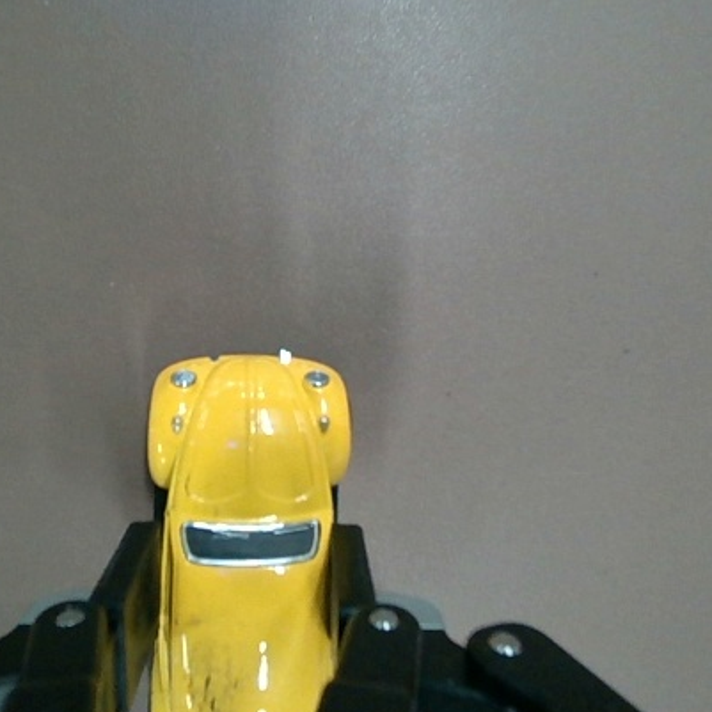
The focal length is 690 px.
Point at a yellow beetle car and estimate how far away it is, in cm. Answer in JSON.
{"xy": [247, 430], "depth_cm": 14.2}
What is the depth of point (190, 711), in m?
0.133
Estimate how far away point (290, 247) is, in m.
0.172
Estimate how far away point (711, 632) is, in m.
0.178
